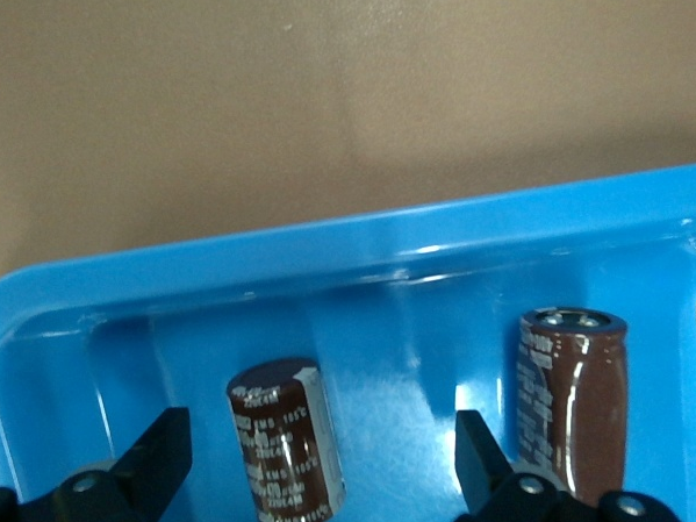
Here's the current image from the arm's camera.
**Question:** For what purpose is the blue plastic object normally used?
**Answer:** It is normally used for holding and organising small items.

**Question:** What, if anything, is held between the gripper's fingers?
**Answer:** Nothing appears to be held

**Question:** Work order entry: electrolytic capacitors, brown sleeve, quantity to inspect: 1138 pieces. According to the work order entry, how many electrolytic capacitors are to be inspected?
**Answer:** The work order specifies that 1138 pieces are to be inspected.

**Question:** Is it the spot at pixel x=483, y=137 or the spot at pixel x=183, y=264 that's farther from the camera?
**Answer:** the spot at pixel x=483, y=137

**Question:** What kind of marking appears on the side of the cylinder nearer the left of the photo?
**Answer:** Pale printed lettering and a light stripe

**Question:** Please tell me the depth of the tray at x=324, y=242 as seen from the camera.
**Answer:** about 12.0 cm

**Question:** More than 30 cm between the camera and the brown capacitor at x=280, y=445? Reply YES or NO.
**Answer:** NO

